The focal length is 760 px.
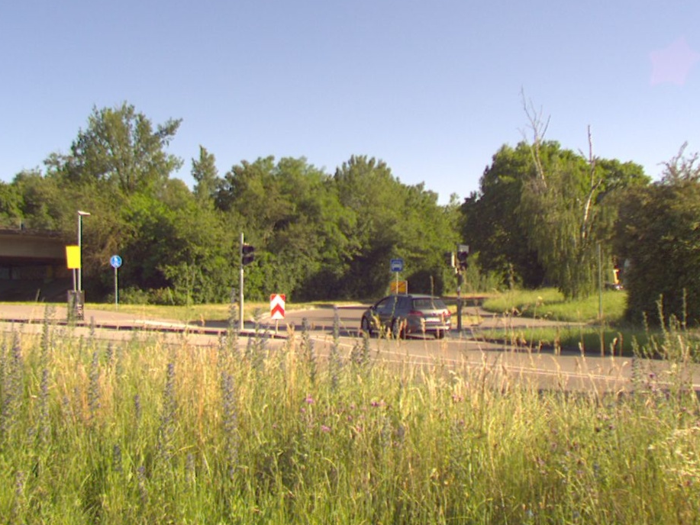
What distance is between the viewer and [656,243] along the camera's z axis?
2756cm

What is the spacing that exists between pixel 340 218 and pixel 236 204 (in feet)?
32.7

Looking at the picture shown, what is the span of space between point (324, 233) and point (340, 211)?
344cm

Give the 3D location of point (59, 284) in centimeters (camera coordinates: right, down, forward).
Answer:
(-3005, 217, 7693)

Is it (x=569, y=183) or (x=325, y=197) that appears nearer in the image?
(x=569, y=183)

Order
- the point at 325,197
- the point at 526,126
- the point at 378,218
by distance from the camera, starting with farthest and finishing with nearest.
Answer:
1. the point at 378,218
2. the point at 325,197
3. the point at 526,126

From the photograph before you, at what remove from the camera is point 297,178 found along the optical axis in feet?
245

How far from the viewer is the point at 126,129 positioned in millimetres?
64635

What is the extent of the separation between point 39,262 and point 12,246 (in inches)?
398

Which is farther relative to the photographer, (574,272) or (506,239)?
(506,239)

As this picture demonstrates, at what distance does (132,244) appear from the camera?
213 ft

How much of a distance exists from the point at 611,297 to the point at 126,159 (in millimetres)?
39715

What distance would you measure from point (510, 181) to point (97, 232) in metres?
35.4

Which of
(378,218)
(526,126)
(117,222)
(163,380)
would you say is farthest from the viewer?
(378,218)

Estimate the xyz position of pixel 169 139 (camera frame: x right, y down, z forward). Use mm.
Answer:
(-15643, -10349, 65257)

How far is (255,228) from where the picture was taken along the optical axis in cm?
6828

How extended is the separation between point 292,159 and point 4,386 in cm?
7039

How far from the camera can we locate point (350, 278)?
77.1 meters

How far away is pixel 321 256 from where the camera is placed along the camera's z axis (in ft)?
242

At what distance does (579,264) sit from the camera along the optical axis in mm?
38722

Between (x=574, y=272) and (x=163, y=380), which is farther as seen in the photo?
(x=574, y=272)

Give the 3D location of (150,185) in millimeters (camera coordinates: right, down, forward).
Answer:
(-17498, -6627, 65826)

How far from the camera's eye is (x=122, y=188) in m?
63.9
